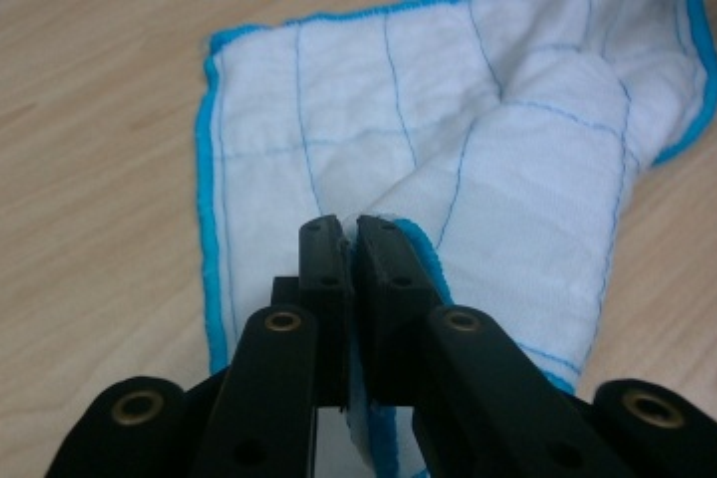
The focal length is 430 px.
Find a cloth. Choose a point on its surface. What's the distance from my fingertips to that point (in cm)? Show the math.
Where the fingertips would meet: pixel (343, 268), depth ≈ 11.4 cm
Cloth: pixel (475, 118), depth ≈ 18.3 cm
Ahead = object depth − fingertip depth = 18.3 − 11.4 = 6.9 cm
Right of the fingertips ≈ 6.2 cm
Down from the fingertips ≈ -5.9 cm
Straight-line distance = √(ahead² + right² + down²) = √(6.9² + 6.2² + (-5.9)²) = 11.0 cm
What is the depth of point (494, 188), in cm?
16.3
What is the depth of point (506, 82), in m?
0.194
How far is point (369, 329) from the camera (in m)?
0.083
